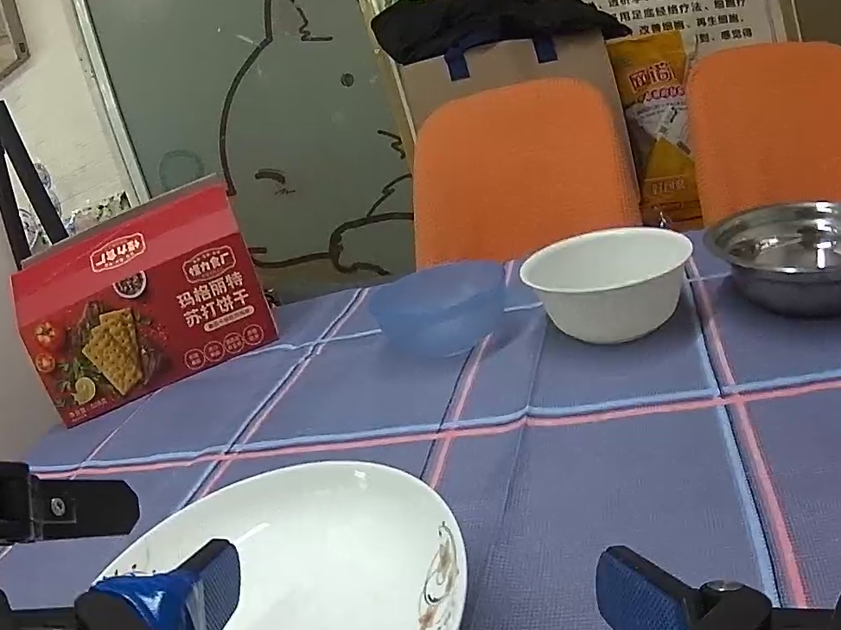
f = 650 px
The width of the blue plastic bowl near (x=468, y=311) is 8.7 centimetres.
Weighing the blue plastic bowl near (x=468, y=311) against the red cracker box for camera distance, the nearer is the blue plastic bowl.
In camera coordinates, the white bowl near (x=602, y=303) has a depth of 36.2 centimetres.
